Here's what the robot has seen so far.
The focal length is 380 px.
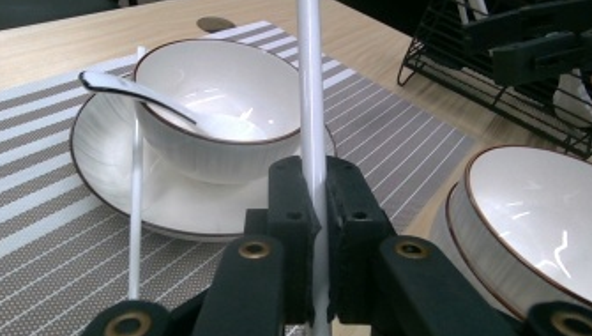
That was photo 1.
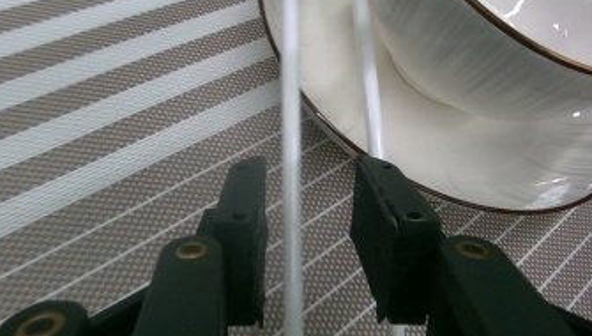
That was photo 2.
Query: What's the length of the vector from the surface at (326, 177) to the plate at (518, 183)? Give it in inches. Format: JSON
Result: {"answer_in": 3.2}
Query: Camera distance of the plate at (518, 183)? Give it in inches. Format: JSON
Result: {"answer_in": 6.6}
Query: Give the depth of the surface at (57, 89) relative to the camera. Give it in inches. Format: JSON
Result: {"answer_in": 5.6}
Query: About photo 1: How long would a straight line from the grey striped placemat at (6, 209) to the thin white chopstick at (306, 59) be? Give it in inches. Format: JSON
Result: {"answer_in": 8.7}
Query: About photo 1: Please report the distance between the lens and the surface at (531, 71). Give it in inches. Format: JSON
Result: {"answer_in": 9.0}
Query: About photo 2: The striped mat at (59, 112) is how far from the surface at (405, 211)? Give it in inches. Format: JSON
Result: {"answer_in": 5.2}
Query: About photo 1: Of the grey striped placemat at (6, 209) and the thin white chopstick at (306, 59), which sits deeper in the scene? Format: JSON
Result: {"answer": "grey striped placemat"}
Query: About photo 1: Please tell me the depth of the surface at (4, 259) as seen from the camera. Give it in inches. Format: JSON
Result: {"answer_in": 7.8}
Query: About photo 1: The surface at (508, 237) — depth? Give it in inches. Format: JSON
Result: {"answer_in": 9.0}
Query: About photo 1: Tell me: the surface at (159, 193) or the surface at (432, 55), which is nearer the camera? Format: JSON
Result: {"answer": "surface at (159, 193)"}
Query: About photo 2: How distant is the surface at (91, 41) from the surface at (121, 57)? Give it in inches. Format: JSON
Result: {"answer_in": 0.6}
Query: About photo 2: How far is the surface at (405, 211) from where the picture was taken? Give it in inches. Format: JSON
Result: {"answer_in": 3.0}
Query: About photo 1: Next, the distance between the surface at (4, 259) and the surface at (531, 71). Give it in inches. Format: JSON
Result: {"answer_in": 12.4}
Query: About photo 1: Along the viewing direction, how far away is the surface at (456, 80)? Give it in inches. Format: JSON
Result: {"answer_in": 17.4}
